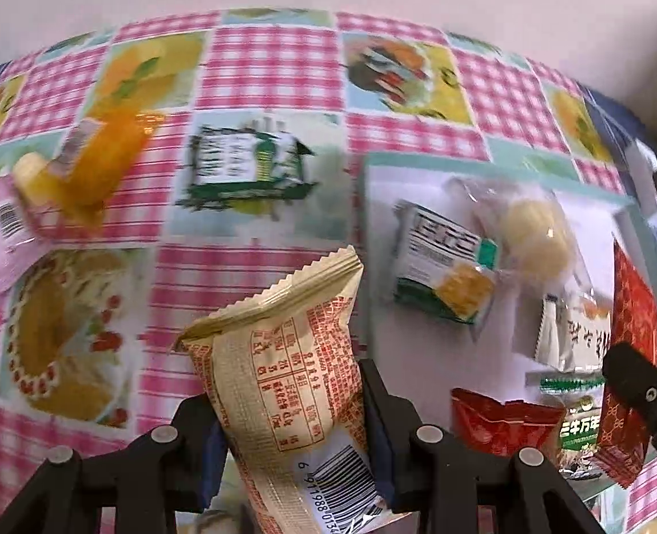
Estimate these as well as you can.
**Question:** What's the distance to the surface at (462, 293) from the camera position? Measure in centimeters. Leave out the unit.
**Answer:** 18.0

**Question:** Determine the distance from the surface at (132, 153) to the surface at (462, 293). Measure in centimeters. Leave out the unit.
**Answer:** 23.2

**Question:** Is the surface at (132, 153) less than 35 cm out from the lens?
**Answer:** Yep.

